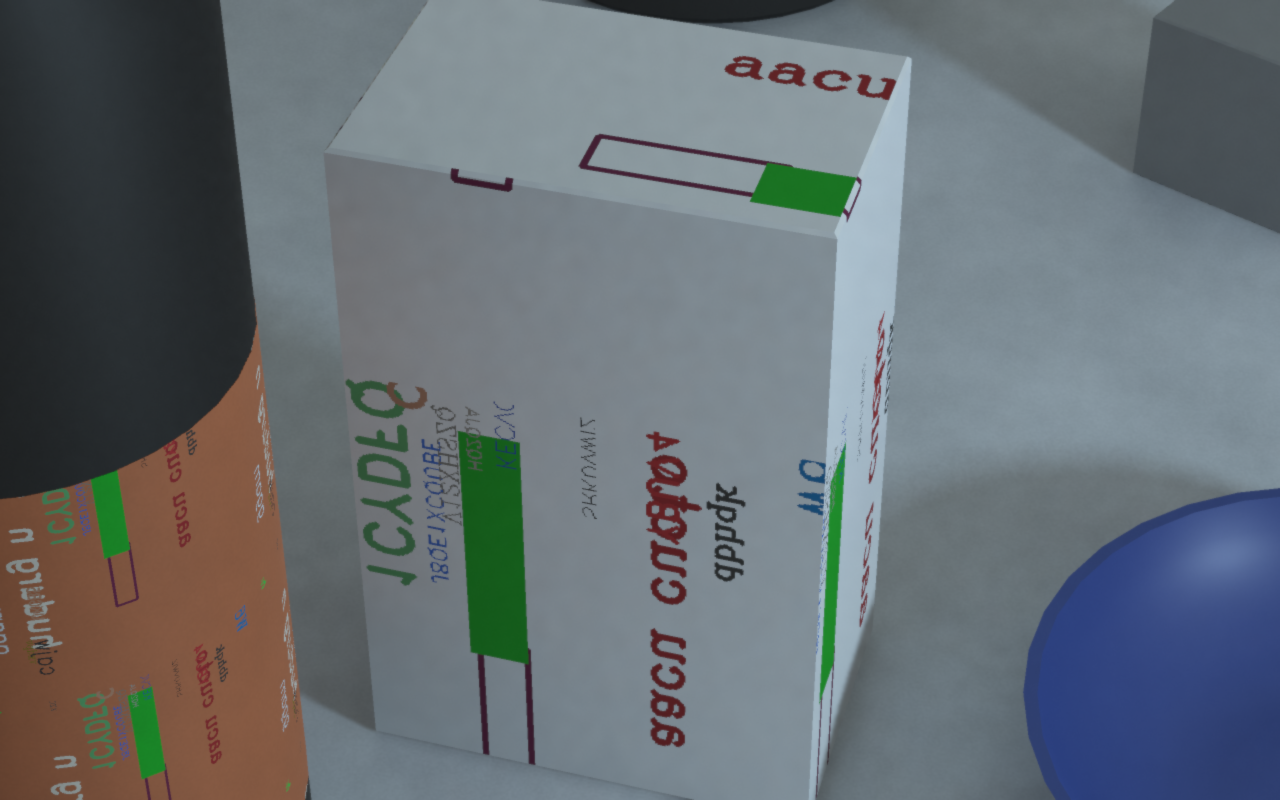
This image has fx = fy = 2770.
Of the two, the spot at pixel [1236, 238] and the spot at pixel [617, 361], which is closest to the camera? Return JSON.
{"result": "spot at pixel [617, 361]"}
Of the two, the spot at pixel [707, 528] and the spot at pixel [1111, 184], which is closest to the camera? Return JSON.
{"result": "spot at pixel [707, 528]"}
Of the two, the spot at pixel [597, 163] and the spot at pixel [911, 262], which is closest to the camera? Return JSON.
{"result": "spot at pixel [597, 163]"}
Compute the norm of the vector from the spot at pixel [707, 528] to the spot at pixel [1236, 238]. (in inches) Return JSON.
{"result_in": 10.7}
